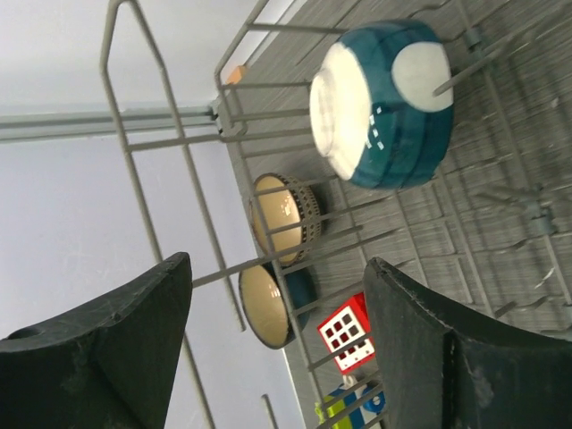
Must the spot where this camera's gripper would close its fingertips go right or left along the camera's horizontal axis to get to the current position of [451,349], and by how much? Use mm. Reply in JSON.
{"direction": "right", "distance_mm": 35}

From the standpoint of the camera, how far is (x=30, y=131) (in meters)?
0.560

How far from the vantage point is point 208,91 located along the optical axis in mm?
650

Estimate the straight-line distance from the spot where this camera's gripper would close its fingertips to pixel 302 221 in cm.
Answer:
26.6

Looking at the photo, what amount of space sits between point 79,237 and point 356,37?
523 millimetres

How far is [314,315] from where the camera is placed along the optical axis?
21.12 inches

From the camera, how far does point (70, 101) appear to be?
55.0 centimetres

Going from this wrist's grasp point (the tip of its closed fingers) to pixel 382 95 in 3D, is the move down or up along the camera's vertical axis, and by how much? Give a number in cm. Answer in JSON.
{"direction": "up", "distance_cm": 8.7}

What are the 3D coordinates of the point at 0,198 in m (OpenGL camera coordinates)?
(-0.405, 0.022, -0.542)

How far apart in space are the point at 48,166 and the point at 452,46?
56.8 cm

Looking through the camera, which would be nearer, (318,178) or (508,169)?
(508,169)

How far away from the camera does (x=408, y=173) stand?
242mm

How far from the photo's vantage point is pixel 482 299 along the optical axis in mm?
324

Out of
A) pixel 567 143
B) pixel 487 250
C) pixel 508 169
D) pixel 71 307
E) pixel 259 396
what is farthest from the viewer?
pixel 259 396

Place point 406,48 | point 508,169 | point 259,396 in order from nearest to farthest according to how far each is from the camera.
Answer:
point 406,48
point 508,169
point 259,396

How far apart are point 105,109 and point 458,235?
540 mm

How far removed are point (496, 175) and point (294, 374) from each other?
45.9 cm

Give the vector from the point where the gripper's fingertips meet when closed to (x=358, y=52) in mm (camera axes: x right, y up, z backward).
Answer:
(46, 115, -79)

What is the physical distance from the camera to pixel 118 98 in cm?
58.6

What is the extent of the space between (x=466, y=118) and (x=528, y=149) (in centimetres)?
5.3

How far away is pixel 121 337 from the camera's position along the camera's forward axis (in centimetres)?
8.4

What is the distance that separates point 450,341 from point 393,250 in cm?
33.1

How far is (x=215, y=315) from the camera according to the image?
67.7 centimetres

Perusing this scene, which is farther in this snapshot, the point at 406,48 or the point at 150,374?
the point at 406,48

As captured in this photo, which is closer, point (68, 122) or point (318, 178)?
point (318, 178)

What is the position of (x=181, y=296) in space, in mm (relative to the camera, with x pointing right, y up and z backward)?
(-36, -29, -134)

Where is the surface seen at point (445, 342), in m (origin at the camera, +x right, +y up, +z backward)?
(0.032, -0.026, -0.076)
